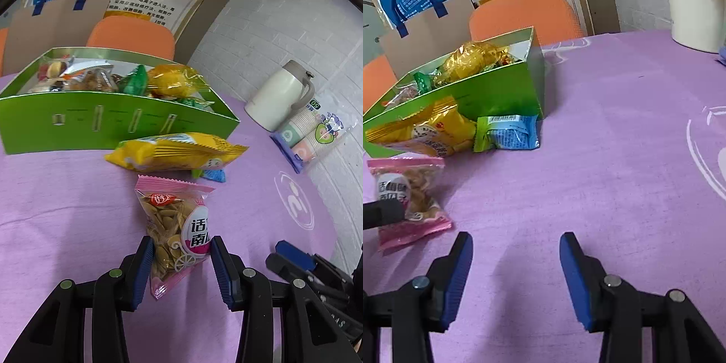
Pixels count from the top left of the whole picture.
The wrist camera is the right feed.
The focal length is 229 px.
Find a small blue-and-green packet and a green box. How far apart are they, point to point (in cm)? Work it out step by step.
Small blue-and-green packet: at (507, 132), depth ≈ 21.1 cm
Green box: at (488, 91), depth ≈ 21.9 cm
Offset in the image plane ≈ 4.9 cm
Depth offset = 21.9 − 21.1 = 0.8 cm
Distance = √(offset in the image plane² + depth offset²) = √(4.9² + 0.8²) = 5.0 cm
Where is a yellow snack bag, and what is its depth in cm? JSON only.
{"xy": [428, 132], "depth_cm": 17.4}
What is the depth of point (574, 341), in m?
0.096
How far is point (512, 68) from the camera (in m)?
0.197
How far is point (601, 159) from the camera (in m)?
0.175
